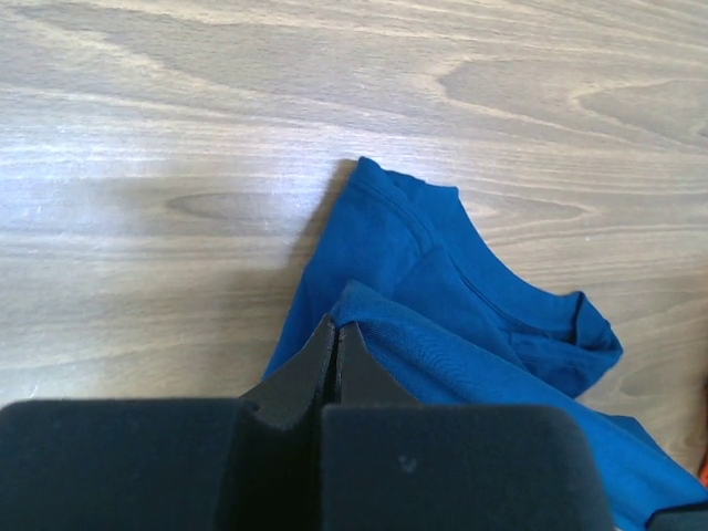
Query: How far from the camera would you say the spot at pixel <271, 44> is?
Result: Around 201 mm.
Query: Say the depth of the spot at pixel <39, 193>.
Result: Around 174 mm.
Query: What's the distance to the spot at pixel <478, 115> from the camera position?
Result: Around 251 mm.
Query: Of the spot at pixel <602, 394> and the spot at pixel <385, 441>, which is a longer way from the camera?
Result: The spot at pixel <602, 394>.
